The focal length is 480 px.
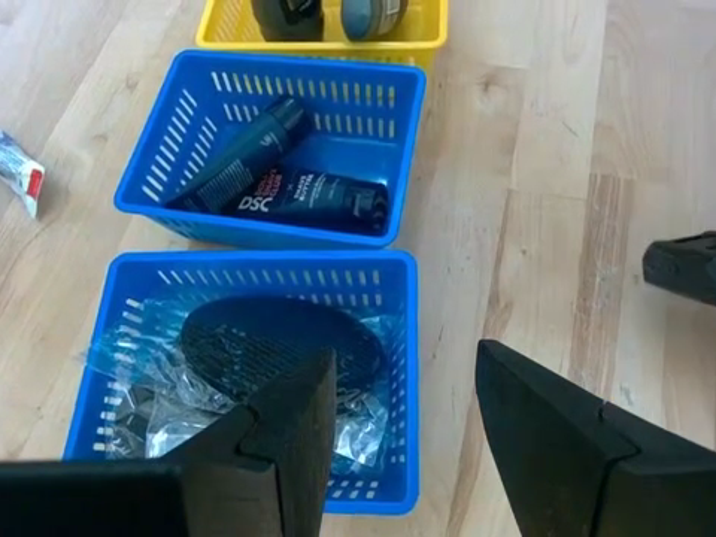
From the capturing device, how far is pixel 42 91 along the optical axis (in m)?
0.373

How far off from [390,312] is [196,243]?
134 millimetres

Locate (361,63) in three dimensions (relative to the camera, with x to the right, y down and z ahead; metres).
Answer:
(0.002, -0.116, 0.274)

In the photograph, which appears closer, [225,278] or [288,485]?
[288,485]

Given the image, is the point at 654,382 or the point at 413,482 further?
the point at 654,382

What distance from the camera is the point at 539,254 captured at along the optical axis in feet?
0.923

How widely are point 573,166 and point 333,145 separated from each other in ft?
0.505

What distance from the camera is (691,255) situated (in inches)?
7.76

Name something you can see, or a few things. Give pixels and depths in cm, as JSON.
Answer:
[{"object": "blue basket", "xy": [103, 394], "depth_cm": 22.0}]

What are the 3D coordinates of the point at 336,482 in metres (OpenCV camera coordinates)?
(-0.009, 0.092, 0.206)

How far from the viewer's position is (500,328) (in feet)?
0.875

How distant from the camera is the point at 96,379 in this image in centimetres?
21.9

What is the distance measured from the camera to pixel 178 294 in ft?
0.832

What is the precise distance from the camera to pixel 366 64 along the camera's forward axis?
27.4 centimetres

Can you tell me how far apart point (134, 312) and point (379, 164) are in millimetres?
170

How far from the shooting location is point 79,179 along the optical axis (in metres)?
0.335

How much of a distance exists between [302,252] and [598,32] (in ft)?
0.913

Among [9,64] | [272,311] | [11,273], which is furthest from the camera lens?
[9,64]
